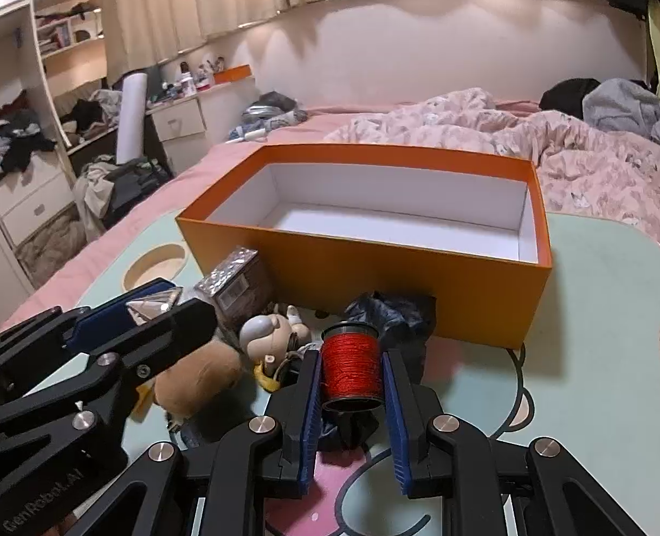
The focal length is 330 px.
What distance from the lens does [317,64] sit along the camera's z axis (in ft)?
4.41

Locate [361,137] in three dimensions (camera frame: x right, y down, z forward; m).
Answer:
(0.086, -0.379, 0.913)

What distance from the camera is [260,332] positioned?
0.18m

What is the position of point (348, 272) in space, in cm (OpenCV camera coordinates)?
(1.0, 0.2, 18.2)

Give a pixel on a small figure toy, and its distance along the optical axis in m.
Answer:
(270, 334), 0.176 m

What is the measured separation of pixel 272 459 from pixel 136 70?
2.27m

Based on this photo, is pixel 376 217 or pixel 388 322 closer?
pixel 388 322

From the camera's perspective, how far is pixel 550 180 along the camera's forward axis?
648 millimetres

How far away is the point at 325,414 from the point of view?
0.14 m

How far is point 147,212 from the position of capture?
3.223 feet

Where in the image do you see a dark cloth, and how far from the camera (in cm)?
(395, 318), 14.2 cm

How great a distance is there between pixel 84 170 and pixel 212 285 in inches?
74.66

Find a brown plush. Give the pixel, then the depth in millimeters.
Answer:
[205, 378], 162 millimeters

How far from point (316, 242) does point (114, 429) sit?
132 mm

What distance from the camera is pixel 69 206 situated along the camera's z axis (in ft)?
4.86

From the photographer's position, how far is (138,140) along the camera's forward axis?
57.24 inches

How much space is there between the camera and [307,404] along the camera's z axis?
85 millimetres

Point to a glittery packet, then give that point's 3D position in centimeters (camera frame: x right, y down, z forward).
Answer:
(238,280), at (-5.2, 0.7, 18.3)

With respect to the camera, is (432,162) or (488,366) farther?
(432,162)

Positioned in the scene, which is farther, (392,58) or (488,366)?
(392,58)
